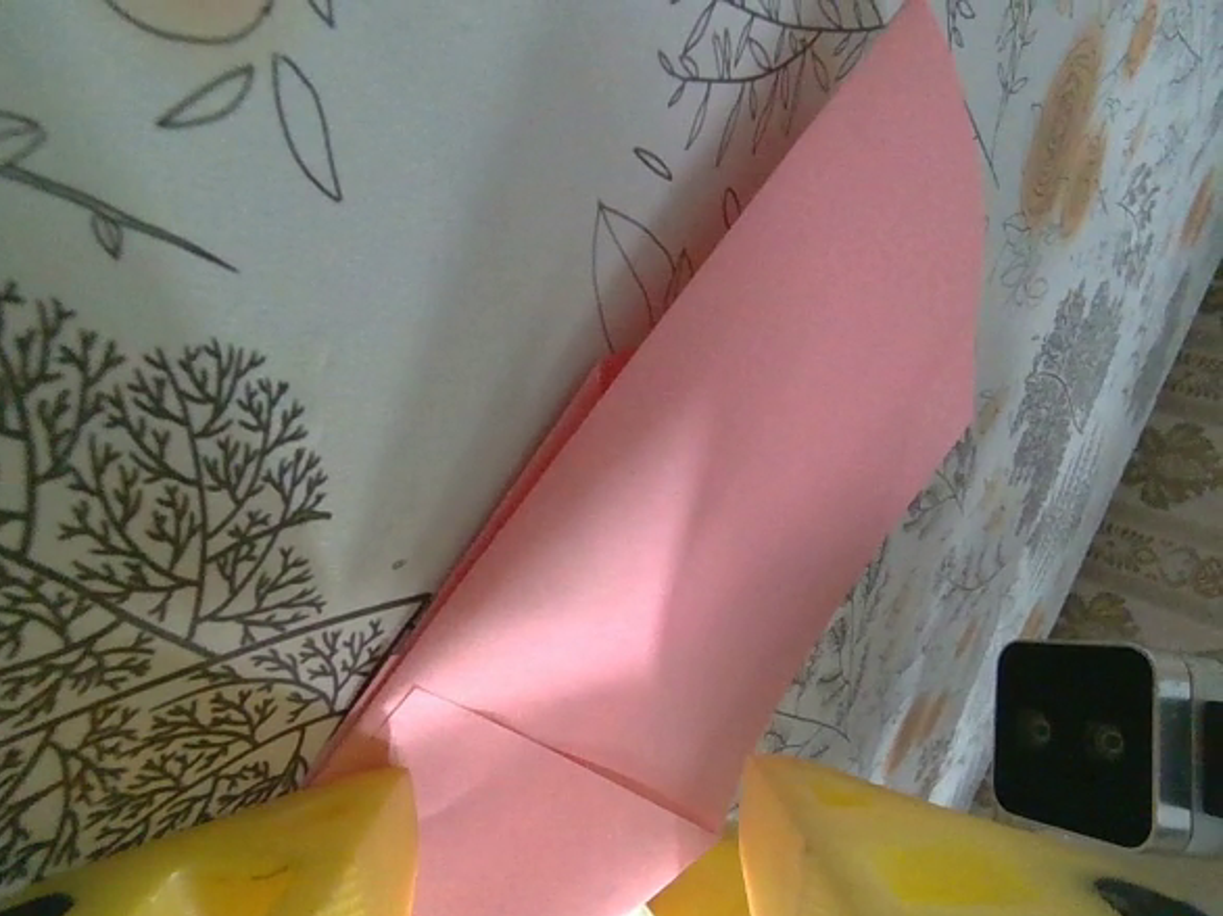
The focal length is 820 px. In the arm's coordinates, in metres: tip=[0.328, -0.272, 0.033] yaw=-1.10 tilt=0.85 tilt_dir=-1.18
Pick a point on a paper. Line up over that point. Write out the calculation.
Paper: pixel (723, 480)
Spot straight below the gripper: (497, 744)
Gap right in the image: about 0.044 m
Gap up in the image: about 0.022 m
Image right, in the arm's axes = (cos(yaw), sin(yaw)) = (cos(-1.10), sin(-1.10)) = (0.454, -0.891)
Image up, in the arm's axes = (-sin(yaw), cos(yaw)) = (0.891, 0.454)
Move = gap right * image right + gap up * image up = 0.044 * (0.454, -0.891) + 0.022 * (0.891, 0.454) = (0.040, -0.029) m
Target = tip + move = (0.328, -0.272) + (0.040, -0.029) = (0.368, -0.301) m
Distance to move = sqrt(0.040^2 + (-0.029)^2) = 0.049 m
Lined up before moving (within 0.02 m)? 0.049 >= 0.02, so no
